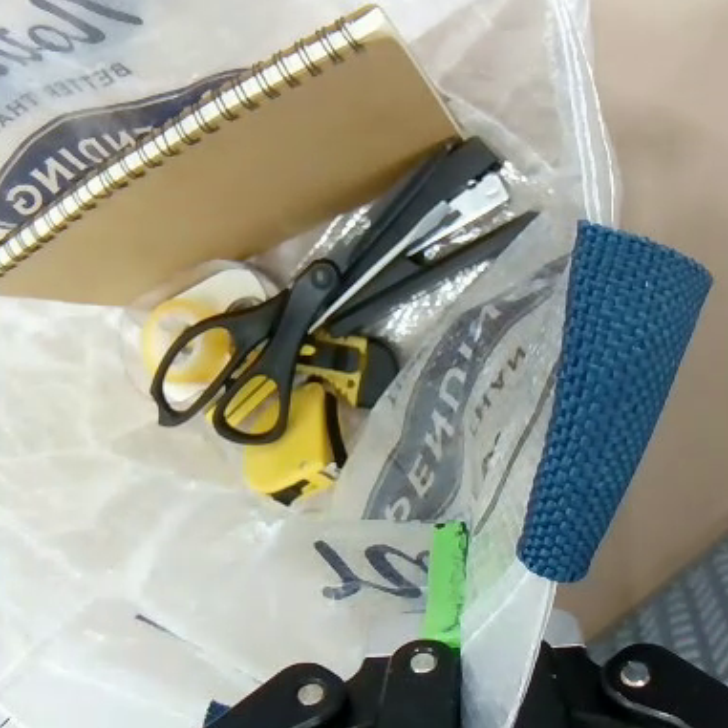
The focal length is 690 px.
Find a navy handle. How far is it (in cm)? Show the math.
Location: (606, 398)
Opposite edges: (539, 575), (650, 242)
Apparent size = sqrt((650 - 539)^2 + (575 - 242)^2) = 351 px
True size: about 5.3 cm
Depth = focal length * true size / apparent size = 690 * 5.3 / 351 = 10.4 cm
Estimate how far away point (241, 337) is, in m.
0.33
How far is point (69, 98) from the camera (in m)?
0.21
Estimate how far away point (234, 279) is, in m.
0.33
